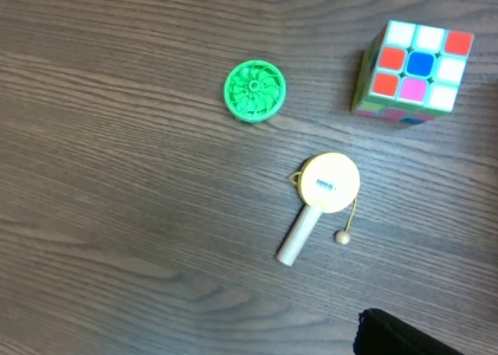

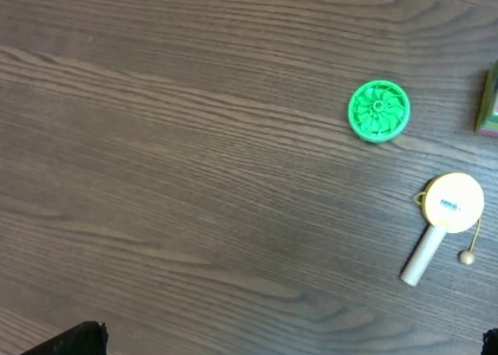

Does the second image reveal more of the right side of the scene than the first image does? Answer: No.
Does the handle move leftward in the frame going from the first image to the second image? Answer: No.
